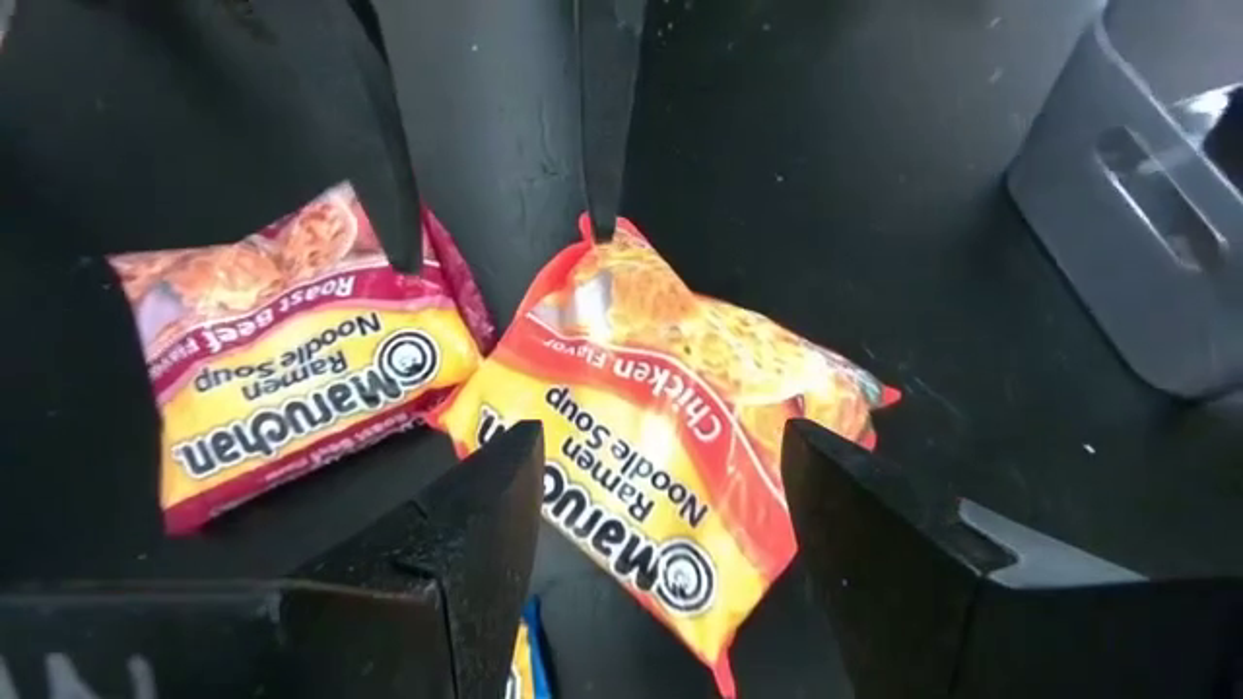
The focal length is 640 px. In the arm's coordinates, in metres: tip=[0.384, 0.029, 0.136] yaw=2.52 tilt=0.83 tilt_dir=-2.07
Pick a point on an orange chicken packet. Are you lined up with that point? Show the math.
Orange chicken packet: pixel (669, 437)
Spot straight below the gripper: (690, 542)
Offset right in the image ≈ -0.005 m
Offset up in the image ≈ 0.031 m
Image right, in the arm's axes = (cos(yaw), sin(yaw)) = (cos(2.52), sin(2.52)) = (-0.813, 0.582)
Image up, in the arm's axes = (-sin(yaw), cos(yaw)) = (-0.582, -0.813)
Move = offset right * image right + offset up * image up = -0.005 * (-0.813, 0.582) + 0.031 * (-0.582, -0.813) = (-0.014, -0.028) m
Target = tip + move = (0.384, 0.029) + (-0.014, -0.028) = (0.370, 0.001) m
Distance to move = sqrt((-0.014)^2 + (-0.028)^2) = 0.031 m
Lined up (within 0.02 m)? 0.031 >= 0.02, so no
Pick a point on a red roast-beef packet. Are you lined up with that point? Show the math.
Red roast-beef packet: pixel (292, 369)
Spot straight below the gripper: (690, 542)
Offset right in the image ≈ -0.141 m
Offset up in the image ≈ 0.060 m
Image right, in the arm's axes = (cos(yaw), sin(yaw)) = (cos(2.52), sin(2.52)) = (-0.813, 0.582)
Image up, in the arm's axes = (-sin(yaw), cos(yaw)) = (-0.582, -0.813)
Move = offset right * image right + offset up * image up = -0.141 * (-0.813, 0.582) + 0.060 * (-0.582, -0.813) = (0.080, -0.131) m
Target = tip + move = (0.384, 0.029) + (0.080, -0.131) = (0.464, -0.102) m
Distance to move = sqrt(0.080^2 + (-0.131)^2) = 0.153 m
Lined up (within 0.02 m)? 0.153 >= 0.02, so no
